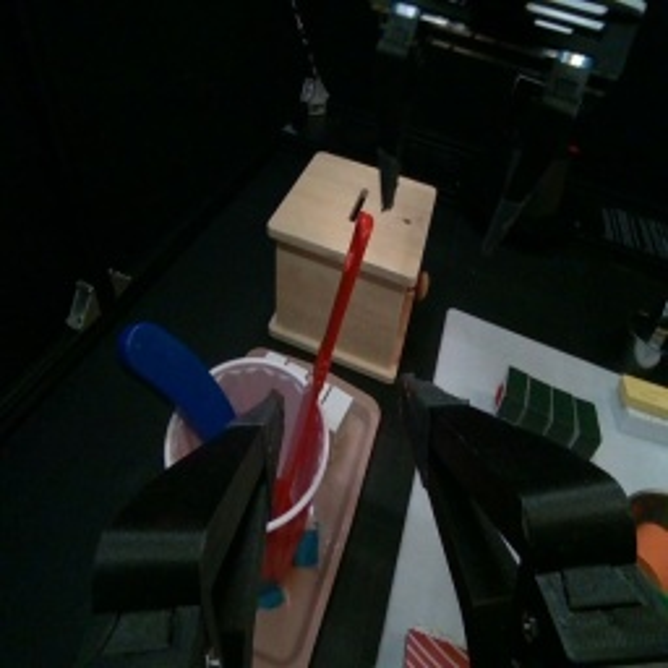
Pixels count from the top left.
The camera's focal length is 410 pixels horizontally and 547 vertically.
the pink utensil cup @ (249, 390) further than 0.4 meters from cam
No
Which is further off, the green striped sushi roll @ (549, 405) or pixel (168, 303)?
Pixel (168, 303), by depth.
